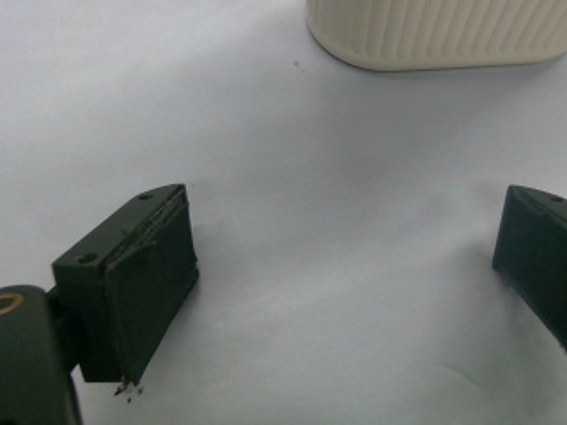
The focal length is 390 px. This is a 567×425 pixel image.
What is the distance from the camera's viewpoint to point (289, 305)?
0.099 metres

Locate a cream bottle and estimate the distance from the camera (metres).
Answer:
[450, 30], 0.114 metres

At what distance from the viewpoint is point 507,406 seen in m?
0.084

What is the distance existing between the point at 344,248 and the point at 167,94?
7.8cm

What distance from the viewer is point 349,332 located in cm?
9.5

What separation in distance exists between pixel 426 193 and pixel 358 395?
5.8cm

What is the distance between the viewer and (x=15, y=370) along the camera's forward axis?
0.053 metres

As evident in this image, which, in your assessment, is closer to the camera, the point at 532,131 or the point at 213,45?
the point at 532,131

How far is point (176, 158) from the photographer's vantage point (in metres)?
0.120

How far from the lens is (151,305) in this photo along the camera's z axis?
0.077m

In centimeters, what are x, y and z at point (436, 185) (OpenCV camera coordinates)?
(4.5, -0.8, 11.0)

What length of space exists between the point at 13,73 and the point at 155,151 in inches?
2.45

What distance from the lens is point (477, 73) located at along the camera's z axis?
126mm

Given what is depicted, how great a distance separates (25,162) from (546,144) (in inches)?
6.31

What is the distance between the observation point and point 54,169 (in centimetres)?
12.2

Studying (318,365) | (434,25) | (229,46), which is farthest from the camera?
(229,46)

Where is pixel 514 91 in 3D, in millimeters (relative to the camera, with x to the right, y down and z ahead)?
(77, -41, 121)

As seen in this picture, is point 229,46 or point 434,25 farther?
point 229,46
